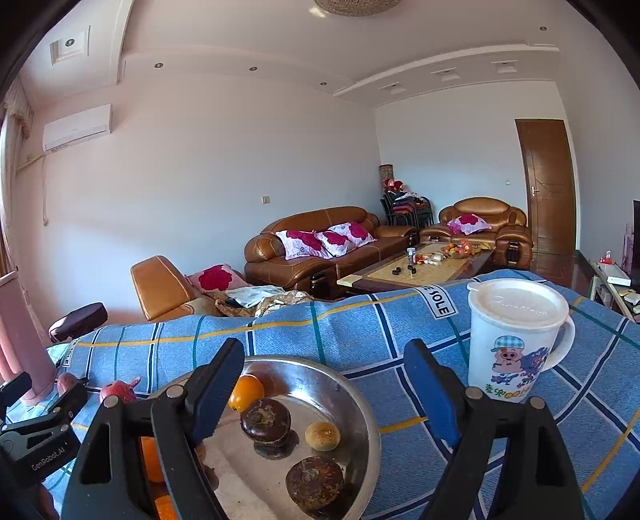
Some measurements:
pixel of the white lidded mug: x=516, y=340
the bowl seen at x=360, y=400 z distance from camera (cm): 17.3
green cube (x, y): not in view
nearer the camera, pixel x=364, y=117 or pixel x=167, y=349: pixel x=167, y=349
